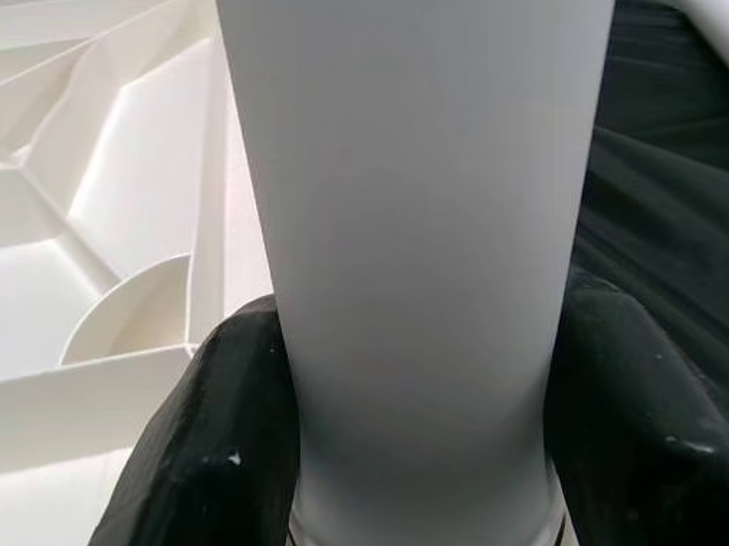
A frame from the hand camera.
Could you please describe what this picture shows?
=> A close-up view shows a smooth, pale grey, tapering object between two black gripper fingers, with a white compartmented tray on the left and black fabric on the right.
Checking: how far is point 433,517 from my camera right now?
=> About 0.077 m.
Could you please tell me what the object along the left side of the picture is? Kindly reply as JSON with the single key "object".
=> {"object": "white tray with divided compartments"}
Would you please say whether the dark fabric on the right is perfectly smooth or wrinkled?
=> Wrinkled, with soft folds
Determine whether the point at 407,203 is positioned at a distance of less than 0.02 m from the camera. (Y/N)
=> N.
